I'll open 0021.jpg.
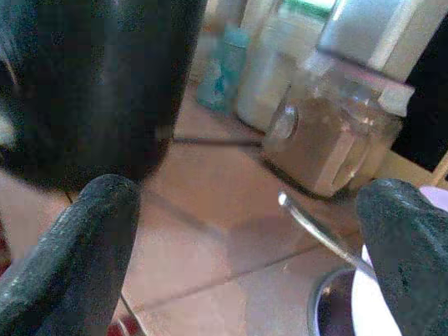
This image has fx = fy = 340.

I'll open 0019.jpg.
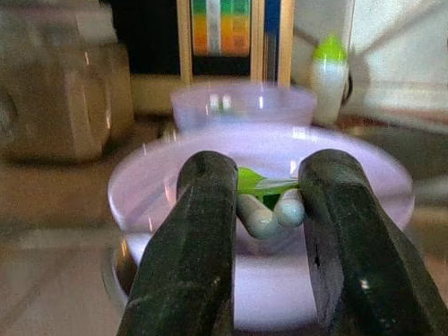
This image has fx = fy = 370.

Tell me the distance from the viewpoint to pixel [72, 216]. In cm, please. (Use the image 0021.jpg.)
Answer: Its depth is about 7.1 cm.
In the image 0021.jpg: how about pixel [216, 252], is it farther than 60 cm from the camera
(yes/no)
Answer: No
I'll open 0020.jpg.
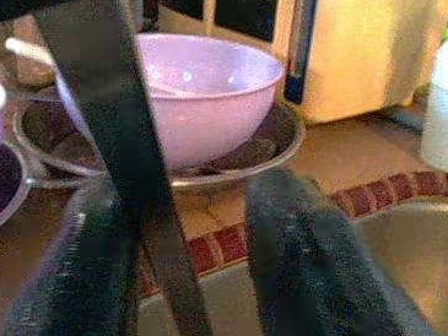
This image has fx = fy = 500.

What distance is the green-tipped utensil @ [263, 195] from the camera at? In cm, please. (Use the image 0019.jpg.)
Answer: Estimated at 9.8 cm.
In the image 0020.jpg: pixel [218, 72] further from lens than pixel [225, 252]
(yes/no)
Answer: Yes
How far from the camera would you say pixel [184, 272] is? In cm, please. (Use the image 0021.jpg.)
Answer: It's about 22.2 cm away.
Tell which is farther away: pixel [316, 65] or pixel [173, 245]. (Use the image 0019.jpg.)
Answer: Pixel [316, 65] is further away.
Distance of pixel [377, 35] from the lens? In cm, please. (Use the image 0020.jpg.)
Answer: Approximately 34.4 cm.
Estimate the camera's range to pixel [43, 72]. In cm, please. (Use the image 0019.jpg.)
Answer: Approximately 31.9 cm.
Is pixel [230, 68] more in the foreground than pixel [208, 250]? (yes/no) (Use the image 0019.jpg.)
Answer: No
